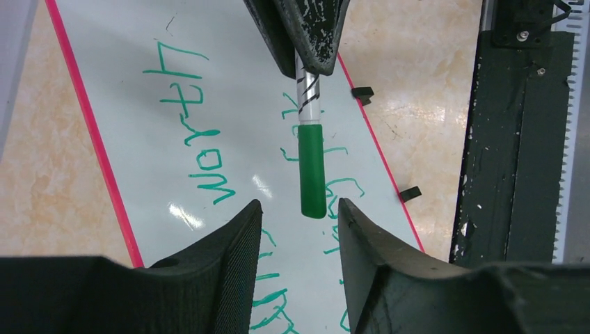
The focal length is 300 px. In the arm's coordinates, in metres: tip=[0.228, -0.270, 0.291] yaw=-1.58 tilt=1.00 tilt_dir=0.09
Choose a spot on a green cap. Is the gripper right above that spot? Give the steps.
Green cap: pixel (312, 177)
Going straight down, the gripper lands at: (300, 206)
Offset right in the picture ≈ 0.008 m
Offset up in the picture ≈ 0.012 m
Picture right, in the arm's axes = (cos(yaw), sin(yaw)) = (cos(-1.58), sin(-1.58)) = (-0.009, -1.000)
Picture up, in the arm's axes = (-sin(yaw), cos(yaw)) = (1.000, -0.009)
Move = offset right × picture right + offset up × picture up = 0.008 × (-0.009, -1.000) + 0.012 × (1.000, -0.009) = (0.012, -0.008) m
Goal = tip + move = (0.228, -0.270) + (0.012, -0.008) = (0.240, -0.278) m
Distance to move = √(0.012² + (-0.008)²) = 0.014 m
Lined up (within 0.02 m)? 0.014 < 0.02, so yes
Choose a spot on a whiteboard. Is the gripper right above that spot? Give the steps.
Whiteboard: pixel (185, 92)
Going straight down, the gripper lands at: (300, 206)
Offset right in the picture ≈ -0.115 m
Offset up in the picture ≈ 0.097 m
Picture right, in the arm's axes = (cos(yaw), sin(yaw)) = (cos(-1.58), sin(-1.58)) = (-0.009, -1.000)
Picture up, in the arm's axes = (-sin(yaw), cos(yaw)) = (1.000, -0.009)
Move = offset right × picture right + offset up × picture up = -0.115 × (-0.009, -1.000) + 0.097 × (1.000, -0.009) = (0.098, 0.114) m
Goal = tip + move = (0.228, -0.270) + (0.098, 0.114) = (0.326, -0.156) m
Distance to move = √(0.098² + 0.114²) = 0.150 m
Lined up (within 0.02 m)? 0.150 ≥ 0.02, so no
